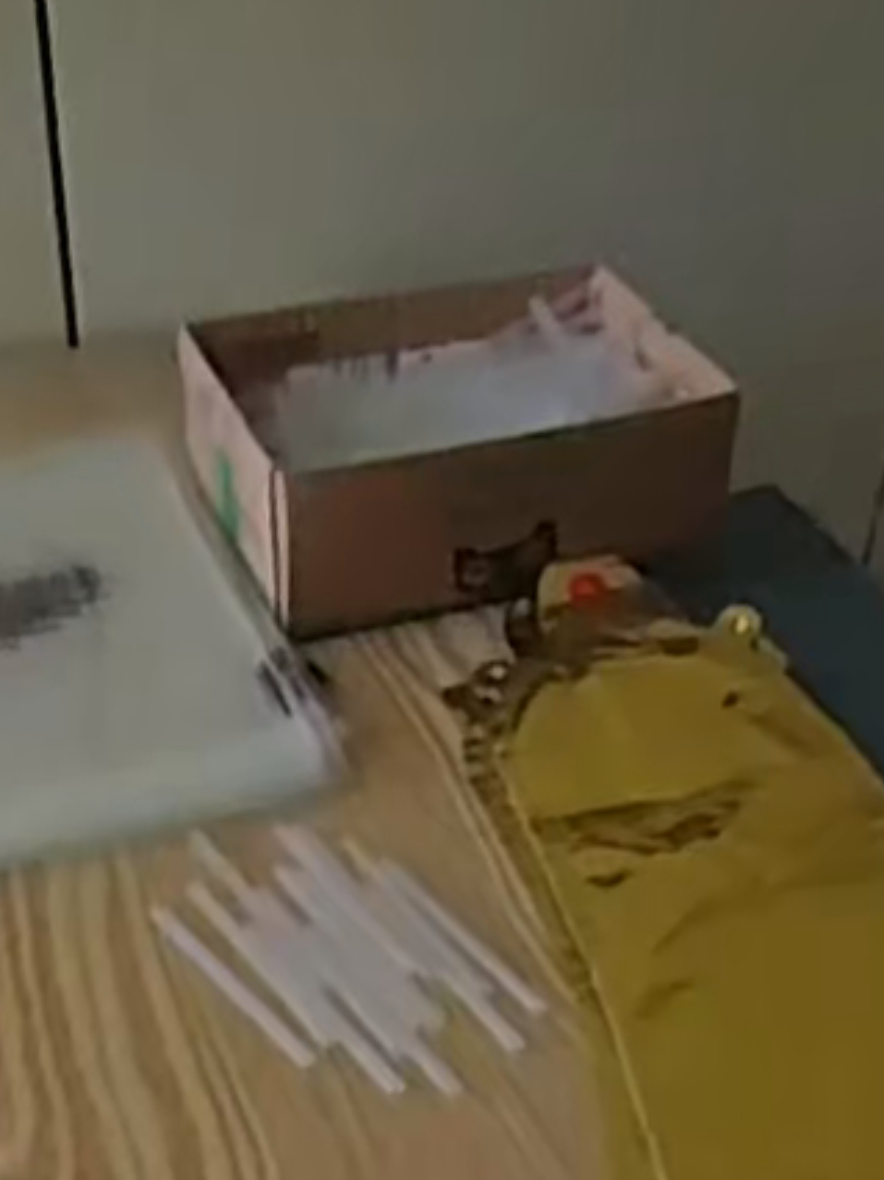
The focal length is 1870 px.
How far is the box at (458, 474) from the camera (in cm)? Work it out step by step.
Edges: (200, 489), (741, 400)
True span ≈ 21.2 cm
Span in pixels = √((741 - 200)² + (489 - 400)²) = 548 px
Depth = focal length · true span / span in pixels = 1870 · 21.2 / 548 = 72.3 cm
